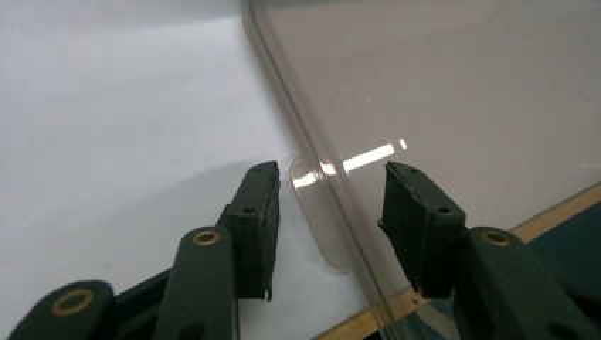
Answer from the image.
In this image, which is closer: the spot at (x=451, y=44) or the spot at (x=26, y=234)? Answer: The spot at (x=26, y=234)
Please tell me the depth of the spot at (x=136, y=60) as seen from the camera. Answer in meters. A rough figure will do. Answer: 0.13 m
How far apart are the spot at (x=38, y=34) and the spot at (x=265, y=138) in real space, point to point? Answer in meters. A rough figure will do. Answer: 0.10 m
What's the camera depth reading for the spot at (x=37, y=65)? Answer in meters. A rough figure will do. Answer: 0.12 m
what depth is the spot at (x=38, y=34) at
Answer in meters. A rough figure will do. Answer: 0.12 m
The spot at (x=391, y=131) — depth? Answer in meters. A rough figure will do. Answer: 0.16 m
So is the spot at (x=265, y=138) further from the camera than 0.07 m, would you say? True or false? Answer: True
